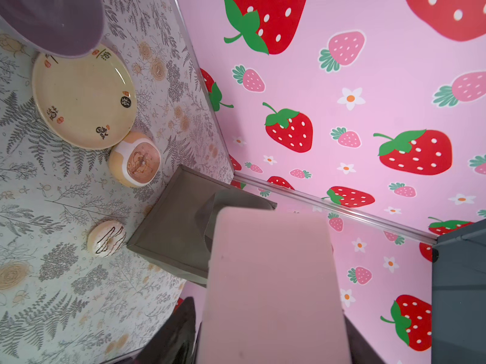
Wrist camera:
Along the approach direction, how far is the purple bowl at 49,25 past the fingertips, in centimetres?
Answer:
~26.0 cm
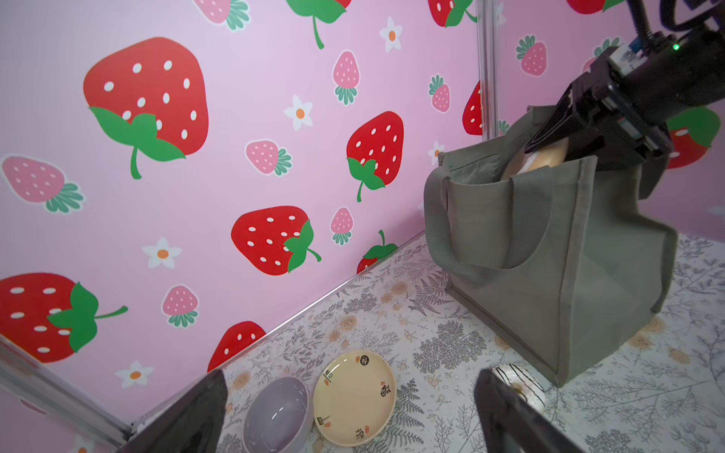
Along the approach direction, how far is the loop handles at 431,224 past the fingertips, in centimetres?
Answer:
~28.9 cm
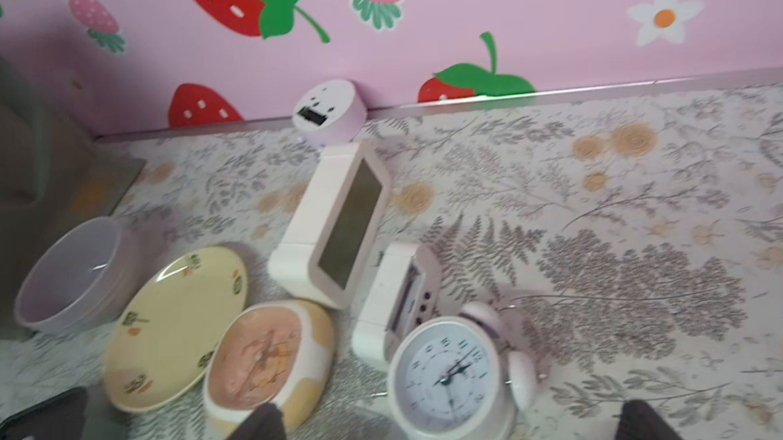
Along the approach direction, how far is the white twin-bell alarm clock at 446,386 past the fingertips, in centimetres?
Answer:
~14.0 cm
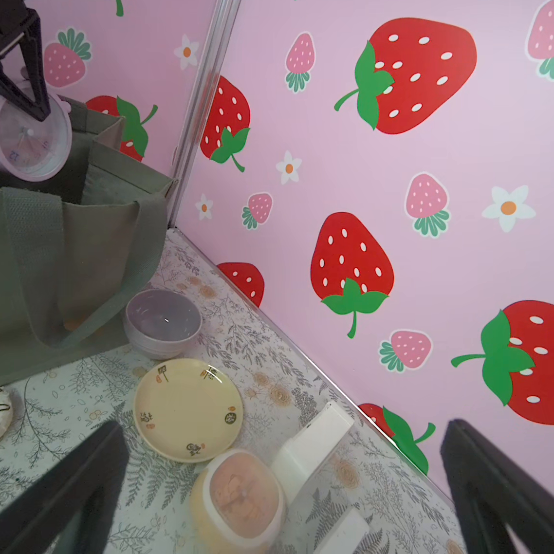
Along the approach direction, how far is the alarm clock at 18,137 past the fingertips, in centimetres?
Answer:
~24.6 cm
